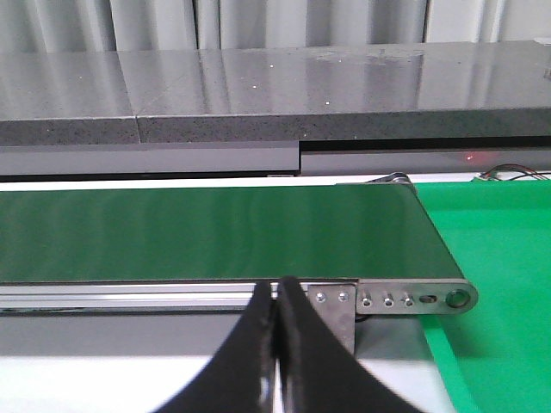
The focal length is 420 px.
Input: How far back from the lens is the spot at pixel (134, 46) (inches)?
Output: 45.6 in
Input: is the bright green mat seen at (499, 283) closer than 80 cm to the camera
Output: yes
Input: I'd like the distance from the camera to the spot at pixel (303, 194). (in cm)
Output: 40.9 cm
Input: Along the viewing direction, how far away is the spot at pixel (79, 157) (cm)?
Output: 61.2 cm
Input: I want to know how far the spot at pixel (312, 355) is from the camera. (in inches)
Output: 3.0 in
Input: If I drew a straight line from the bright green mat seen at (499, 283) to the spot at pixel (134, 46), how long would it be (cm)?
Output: 108.1 cm
